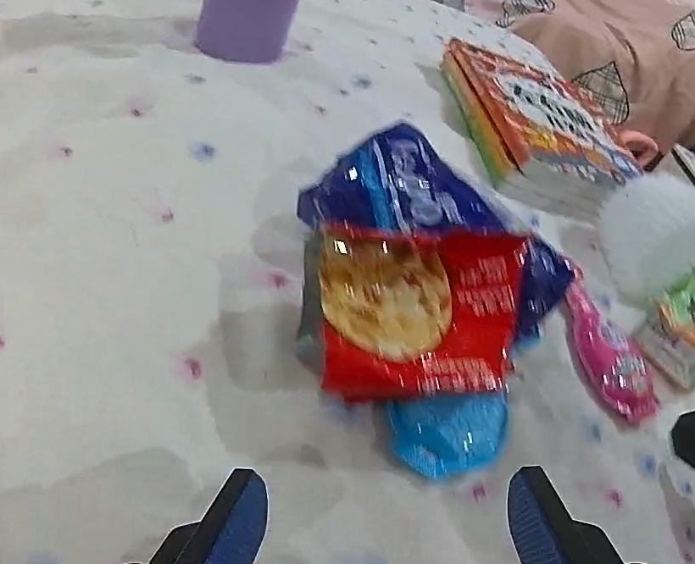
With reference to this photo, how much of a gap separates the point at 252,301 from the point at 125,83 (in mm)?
164

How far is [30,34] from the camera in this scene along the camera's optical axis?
269mm

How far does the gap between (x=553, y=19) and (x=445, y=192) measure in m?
1.282

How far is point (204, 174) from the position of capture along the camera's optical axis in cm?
23.1

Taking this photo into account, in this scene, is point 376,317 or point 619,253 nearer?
point 376,317

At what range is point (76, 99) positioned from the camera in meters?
0.239

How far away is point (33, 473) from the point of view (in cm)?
12.6

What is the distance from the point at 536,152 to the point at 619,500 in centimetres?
20.6

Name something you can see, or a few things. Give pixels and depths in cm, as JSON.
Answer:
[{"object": "light blue wrapper", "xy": [451, 441], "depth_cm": 16.5}, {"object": "red snack wrapper", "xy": [408, 323], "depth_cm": 15.4}, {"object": "dark blue wrapper", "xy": [408, 187], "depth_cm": 19.8}]

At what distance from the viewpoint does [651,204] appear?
261 millimetres

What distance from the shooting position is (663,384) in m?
0.246

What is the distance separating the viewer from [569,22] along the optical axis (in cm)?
117.8

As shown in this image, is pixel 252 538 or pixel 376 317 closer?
pixel 252 538

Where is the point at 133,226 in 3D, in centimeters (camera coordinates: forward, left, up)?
(19.8, 8.6, 2.4)

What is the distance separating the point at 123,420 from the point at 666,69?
156.4cm

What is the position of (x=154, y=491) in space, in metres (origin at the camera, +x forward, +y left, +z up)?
(0.137, 0.057, -0.059)

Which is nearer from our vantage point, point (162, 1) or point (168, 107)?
point (168, 107)

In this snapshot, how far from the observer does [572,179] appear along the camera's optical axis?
30.2 cm
